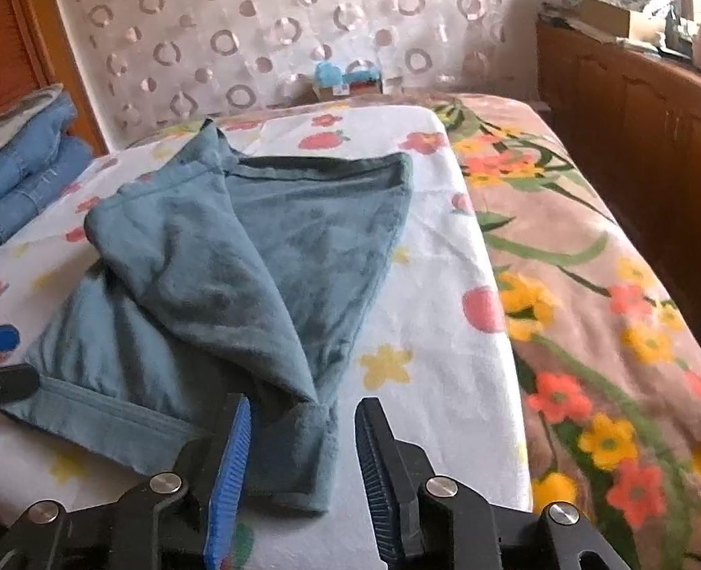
What is the distance between the camera and the surface at (451, 139) in mm?
Roughly 1055 millimetres.
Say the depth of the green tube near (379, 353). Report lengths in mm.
There isn't a green tube in this view.
The surface at (102, 24) from the surface at (158, 93), distance in mm?
Looks like 553 millimetres.
